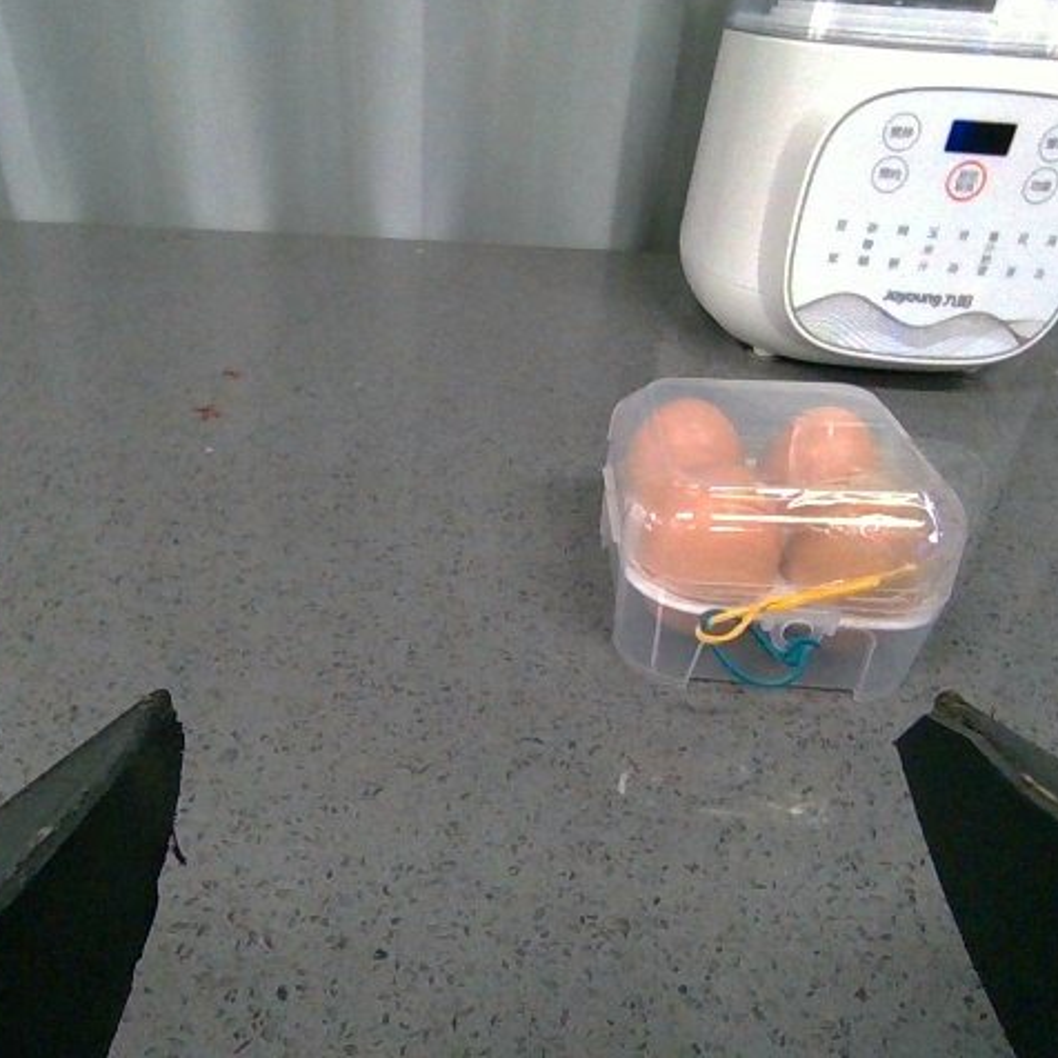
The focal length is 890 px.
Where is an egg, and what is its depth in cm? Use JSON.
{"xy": [827, 445], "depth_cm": 28.5}
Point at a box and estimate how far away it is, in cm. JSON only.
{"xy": [783, 534], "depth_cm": 24.9}
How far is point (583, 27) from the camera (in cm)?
62.9
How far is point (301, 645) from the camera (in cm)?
28.0
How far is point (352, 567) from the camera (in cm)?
31.8
